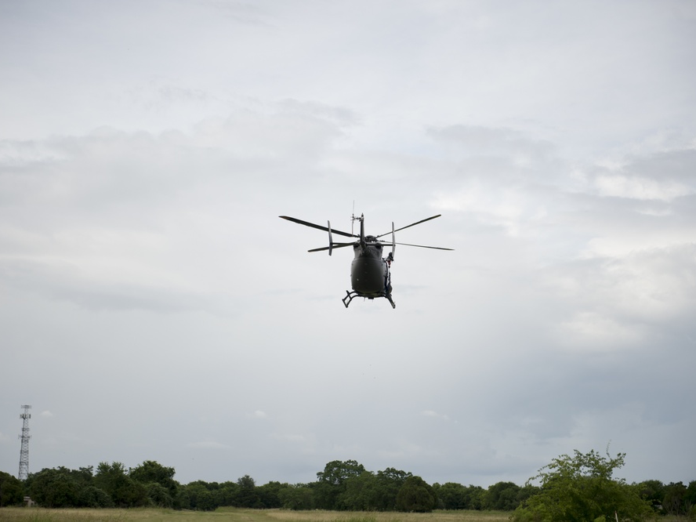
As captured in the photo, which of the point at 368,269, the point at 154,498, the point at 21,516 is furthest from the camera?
the point at 154,498

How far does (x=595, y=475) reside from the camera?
40.8 m

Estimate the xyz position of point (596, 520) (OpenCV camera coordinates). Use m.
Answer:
(12.96, 13.55, 37.10)

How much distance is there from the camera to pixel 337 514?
71.3 metres

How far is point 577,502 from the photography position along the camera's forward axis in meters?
40.1

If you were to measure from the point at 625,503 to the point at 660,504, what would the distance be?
155ft

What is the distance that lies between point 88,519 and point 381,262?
3062 cm

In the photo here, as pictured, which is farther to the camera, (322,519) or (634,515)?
(322,519)

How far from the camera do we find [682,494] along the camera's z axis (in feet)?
262

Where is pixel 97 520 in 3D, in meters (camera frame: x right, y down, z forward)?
(-18.49, 19.13, 51.51)

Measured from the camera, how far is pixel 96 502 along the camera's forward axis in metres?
67.6

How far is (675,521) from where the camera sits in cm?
5754

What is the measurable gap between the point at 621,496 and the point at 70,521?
118ft

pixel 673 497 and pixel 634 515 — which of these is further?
pixel 673 497

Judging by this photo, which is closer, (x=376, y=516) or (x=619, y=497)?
(x=619, y=497)

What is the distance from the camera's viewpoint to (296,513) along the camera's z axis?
75.3 meters

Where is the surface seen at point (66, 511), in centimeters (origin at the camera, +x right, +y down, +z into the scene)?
(-2365, 2102, 5849)

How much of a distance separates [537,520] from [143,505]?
4657cm

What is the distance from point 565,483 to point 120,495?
50.3 m

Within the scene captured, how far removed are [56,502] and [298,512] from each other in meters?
25.6

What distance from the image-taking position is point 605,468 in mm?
40796

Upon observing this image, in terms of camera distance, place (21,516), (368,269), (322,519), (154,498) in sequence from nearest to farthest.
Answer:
(368,269), (21,516), (322,519), (154,498)

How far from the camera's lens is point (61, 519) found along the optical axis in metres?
49.4
